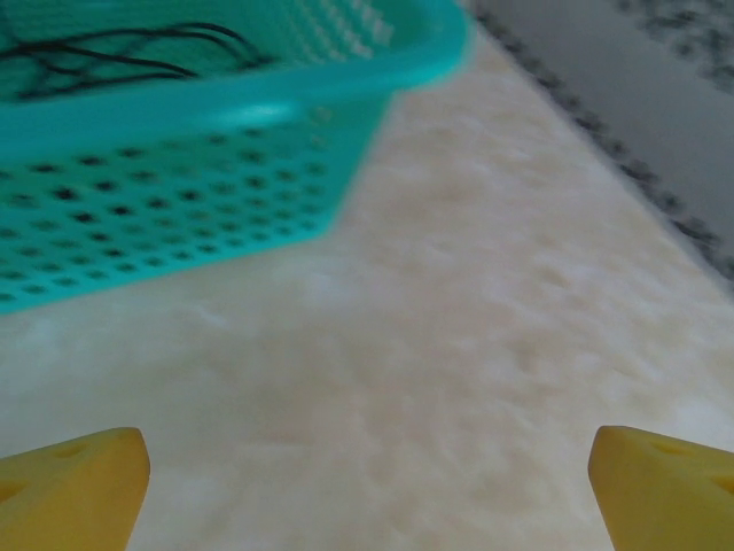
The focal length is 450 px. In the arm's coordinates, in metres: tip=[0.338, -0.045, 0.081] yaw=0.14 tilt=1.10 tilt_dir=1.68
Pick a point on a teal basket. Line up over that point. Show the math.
Teal basket: at (131, 183)
Spot straight below the gripper: (355, 515)
Gap right in the picture ≈ -0.069 m
Gap up in the picture ≈ 0.072 m
Picture right, in the arm's axes = (cos(yaw), sin(yaw)) = (cos(0.14), sin(0.14)) = (0.990, 0.140)
Picture up, in the arm's axes = (-sin(yaw), cos(yaw)) = (-0.140, 0.990)
Move = gap right × picture right + gap up × picture up = -0.069 × (0.990, 0.140) + 0.072 × (-0.140, 0.990) = (-0.078, 0.062) m
Target = tip + move = (0.338, -0.045) + (-0.078, 0.062) = (0.260, 0.017) m
Length of the move = √((-0.078)² + 0.062²) = 0.100 m
Lined up already (within 0.02 m)? 0.100 ≥ 0.02, so no
